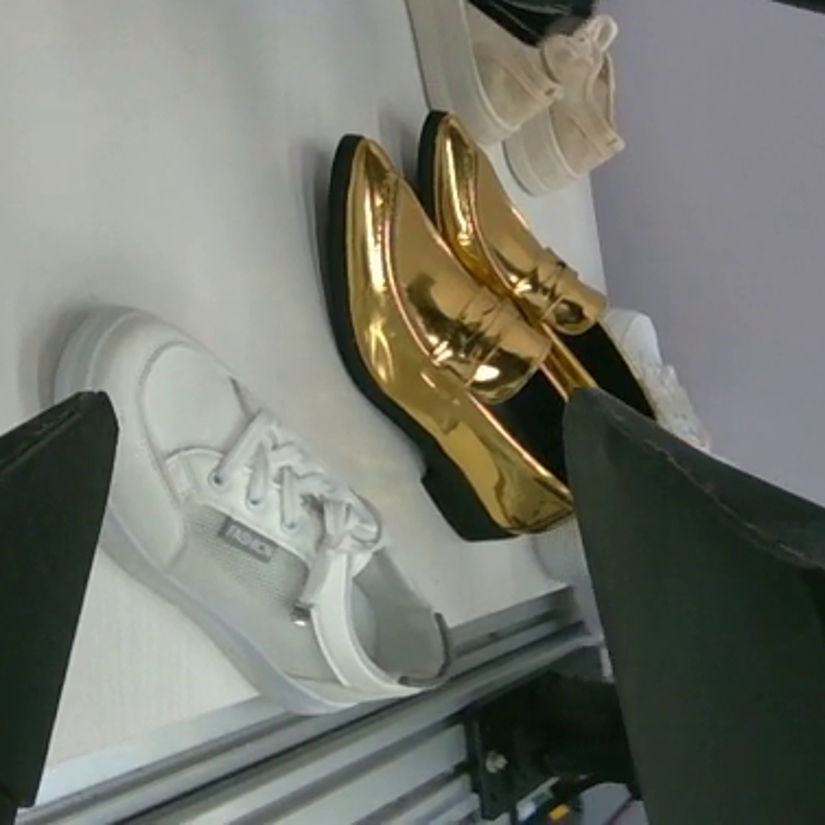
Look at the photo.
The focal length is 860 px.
Question: If I put my fingers on the left side of the chunky white sneaker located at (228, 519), from the camera's view, are they between the chunky white sneaker and the sole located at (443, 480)?
Answer: no

Question: The chunky white sneaker would fall on which page of a book spread, left or right, if the image is printed mirrored?
Answer: right

Question: If the arm jogs its gripper a bit to the left in the camera image, does that move it toward or away from the sole?
Answer: away from

Question: Which of the sole or the chunky white sneaker could a straight wire from the camera reach only using the longer length?
Answer: the sole

Question: A robot ignoring depth compares the image sizes of the chunky white sneaker and the sole. Would it overestimate or underestimate the true size of the sole relative to the chunky white sneaker?
Answer: underestimate

